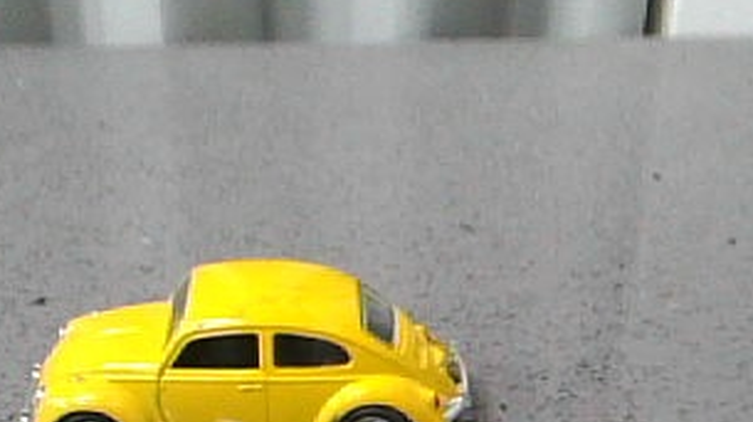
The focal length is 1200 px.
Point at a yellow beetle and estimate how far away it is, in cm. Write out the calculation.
Location: (262, 346)
Endpoints: (39, 366), (456, 359)
Apparent size = √((456 - 39)² + (366 - 359)²) = 417 px
True size ≈ 10.6 cm
Depth = focal length · true size / apparent size = 1200 · 10.6 / 417 = 30.5 cm
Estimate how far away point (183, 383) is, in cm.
28.9
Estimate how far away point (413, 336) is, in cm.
30.7
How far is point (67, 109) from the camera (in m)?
0.54
